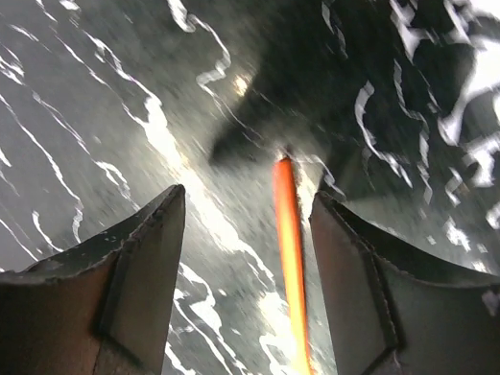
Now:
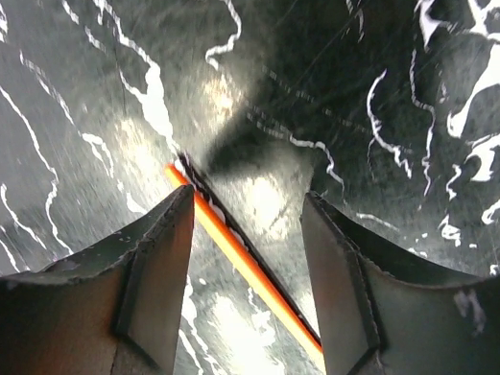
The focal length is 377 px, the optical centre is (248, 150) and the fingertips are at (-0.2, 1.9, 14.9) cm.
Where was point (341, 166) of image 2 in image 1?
[339, 178]
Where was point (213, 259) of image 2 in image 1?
[230, 271]
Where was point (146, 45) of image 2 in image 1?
[144, 78]
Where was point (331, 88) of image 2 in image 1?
[321, 105]
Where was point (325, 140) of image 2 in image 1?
[321, 154]
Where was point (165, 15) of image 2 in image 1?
[158, 50]
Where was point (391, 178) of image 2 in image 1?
[390, 187]
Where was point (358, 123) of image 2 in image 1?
[351, 136]
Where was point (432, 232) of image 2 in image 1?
[438, 237]
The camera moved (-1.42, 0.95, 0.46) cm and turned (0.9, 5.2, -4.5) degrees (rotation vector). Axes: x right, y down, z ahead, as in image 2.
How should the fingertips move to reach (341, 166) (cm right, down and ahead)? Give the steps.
Match in image 1: (339, 178)
Lens distortion: small
Without the rotation = (339, 178) rotated by (-0.9, -5.2, 4.5) degrees = (301, 189)
Parallax in x = 301 - 341 = -40 px
Pixels from centre = 301 - 248 = 53 px
Depth = (focal length * move right - pixels from centre * move ahead) / parallax = (377 * (-1.42) - 53 * 0.46) / (-40) = (-535.34 - 24.38) / (-40) = -559.72 / (-40) = 14.0 cm
Right of the camera = (x - centre x) * depth / focal length = (341 - 248) * 14.0 / 377 = 3.5 cm
Down from the camera = (y - centre y) * depth / focal length = (166 - 150) * 14.0 / 377 = 0.6 cm
Offset = (right, down, depth) - fingertips = (3.5, 0.6, 14.0) - (-0.2, 1.9, 14.9) = (3.7, -1.3, -0.9) cm
If I closed now, would that point be between the fingertips? maybe
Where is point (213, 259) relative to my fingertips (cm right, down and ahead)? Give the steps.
Match in image 1: (230, 271)
Lens distortion: small
Without the rotation = (230, 271) rotated by (-0.9, -5.2, 4.5) degrees = (185, 276)
Parallax in x = 185 - 213 = -28 px
Pixels from centre = 185 - 248 = -63 px
Depth = (focal length * move right - pixels from centre * move ahead) / parallax = (377 * (-1.42) - (-63) * 0.46) / (-28) = (-535.34 - (-28.98)) / (-28) = -506.36 / (-28) = 18.1 cm
Right of the camera = (x - centre x) * depth / focal length = (213 - 248) * 18.1 / 377 = -1.7 cm
Down from the camera = (y - centre y) * depth / focal length = (259 - 150) * 18.1 / 377 = 5.2 cm
Offset = (right, down, depth) - fingertips = (-1.7, 5.2, 18.1) - (-0.2, 1.9, 14.9) = (-1.5, 3.3, 3.2) cm
If I closed now, would that point be between the fingertips? no
